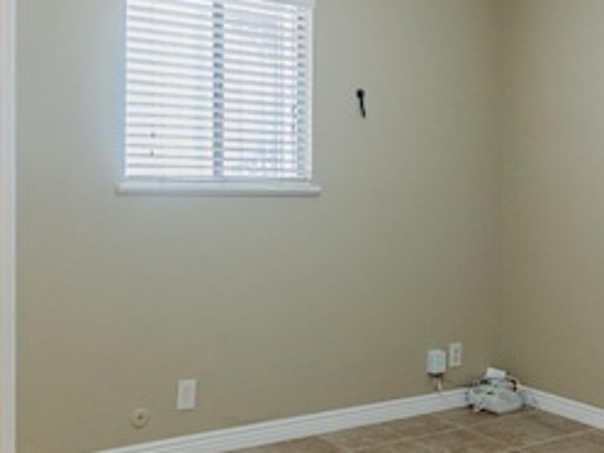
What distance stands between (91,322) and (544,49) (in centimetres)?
269

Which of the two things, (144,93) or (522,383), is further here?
(522,383)

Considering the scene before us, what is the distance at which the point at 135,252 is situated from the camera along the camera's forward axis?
289 centimetres

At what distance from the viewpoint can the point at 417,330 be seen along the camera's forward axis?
366 centimetres

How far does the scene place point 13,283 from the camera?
2648mm

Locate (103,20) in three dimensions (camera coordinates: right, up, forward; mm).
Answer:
(-820, 856, 2775)

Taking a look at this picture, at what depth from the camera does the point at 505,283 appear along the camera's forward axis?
393cm

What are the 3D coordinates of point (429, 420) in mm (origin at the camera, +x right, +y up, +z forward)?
(668, -1000, 3587)

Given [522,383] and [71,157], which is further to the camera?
[522,383]

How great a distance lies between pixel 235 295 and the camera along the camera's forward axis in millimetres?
3126

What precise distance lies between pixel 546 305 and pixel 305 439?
1487 millimetres

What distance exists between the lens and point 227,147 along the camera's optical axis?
10.3 ft

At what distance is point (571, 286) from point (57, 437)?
8.40 feet

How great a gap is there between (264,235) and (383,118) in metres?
0.91

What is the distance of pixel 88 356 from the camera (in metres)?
2.81

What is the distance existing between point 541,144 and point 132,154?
85.5 inches

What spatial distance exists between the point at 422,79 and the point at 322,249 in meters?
1.09

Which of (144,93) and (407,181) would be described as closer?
(144,93)

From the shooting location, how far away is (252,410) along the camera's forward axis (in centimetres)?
320

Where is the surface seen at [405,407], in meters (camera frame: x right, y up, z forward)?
(0.55, -0.95, 3.63)

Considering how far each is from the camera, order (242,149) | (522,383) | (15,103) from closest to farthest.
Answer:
(15,103) < (242,149) < (522,383)

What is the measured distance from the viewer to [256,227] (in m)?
3.17

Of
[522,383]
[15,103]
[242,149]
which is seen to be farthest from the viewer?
[522,383]
